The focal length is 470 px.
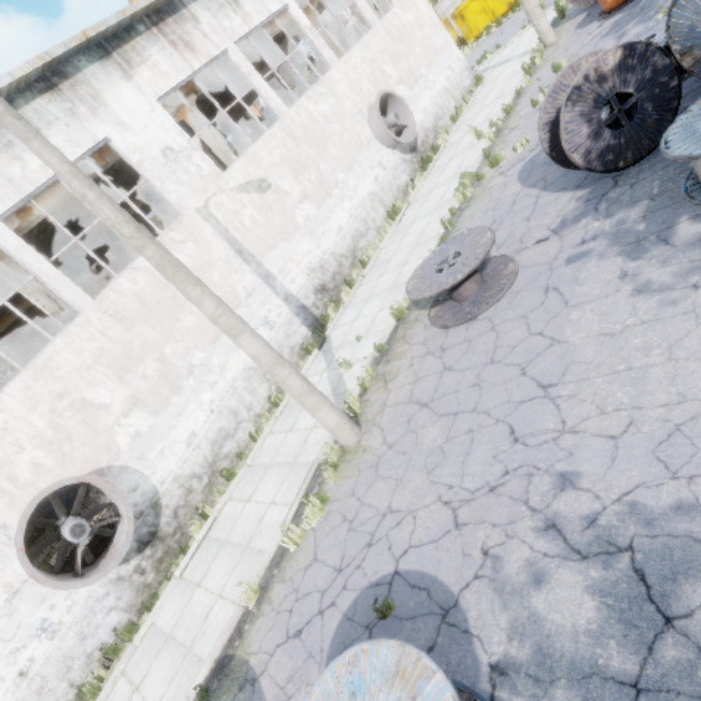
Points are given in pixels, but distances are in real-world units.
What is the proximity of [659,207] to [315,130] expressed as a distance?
1207cm

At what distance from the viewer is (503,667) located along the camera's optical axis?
4.63 metres

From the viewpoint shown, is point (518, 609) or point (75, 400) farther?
point (75, 400)

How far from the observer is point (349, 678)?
4.55 metres

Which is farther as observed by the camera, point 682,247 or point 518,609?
point 682,247

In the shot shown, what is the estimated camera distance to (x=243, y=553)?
9.05m

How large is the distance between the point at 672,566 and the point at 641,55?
8506 mm

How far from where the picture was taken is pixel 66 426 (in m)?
9.76

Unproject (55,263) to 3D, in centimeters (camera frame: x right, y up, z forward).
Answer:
(-1775, 517, 2666)

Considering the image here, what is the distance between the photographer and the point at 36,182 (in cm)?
1043

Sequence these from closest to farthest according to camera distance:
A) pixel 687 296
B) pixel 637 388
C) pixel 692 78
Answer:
pixel 637 388 < pixel 687 296 < pixel 692 78

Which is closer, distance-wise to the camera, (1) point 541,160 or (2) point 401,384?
(2) point 401,384

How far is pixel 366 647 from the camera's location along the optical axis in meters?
4.68

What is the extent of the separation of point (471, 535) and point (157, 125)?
12979 mm

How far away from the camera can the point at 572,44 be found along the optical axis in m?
18.4

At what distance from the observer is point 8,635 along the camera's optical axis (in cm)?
831

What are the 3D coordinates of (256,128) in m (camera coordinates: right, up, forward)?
(-6.68, 15.34, 32.70)

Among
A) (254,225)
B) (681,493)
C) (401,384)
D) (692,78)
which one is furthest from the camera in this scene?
(254,225)

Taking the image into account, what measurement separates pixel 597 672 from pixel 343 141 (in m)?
17.3

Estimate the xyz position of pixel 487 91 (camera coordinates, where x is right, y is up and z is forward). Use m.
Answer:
(6.09, 11.78, 22.76)

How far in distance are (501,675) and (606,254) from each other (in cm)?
651

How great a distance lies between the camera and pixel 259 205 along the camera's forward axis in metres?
14.6

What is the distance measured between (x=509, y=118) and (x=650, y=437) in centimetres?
1517
